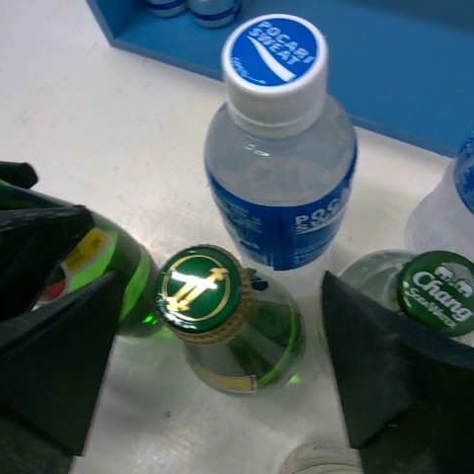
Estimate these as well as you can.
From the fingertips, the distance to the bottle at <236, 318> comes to 42mm.
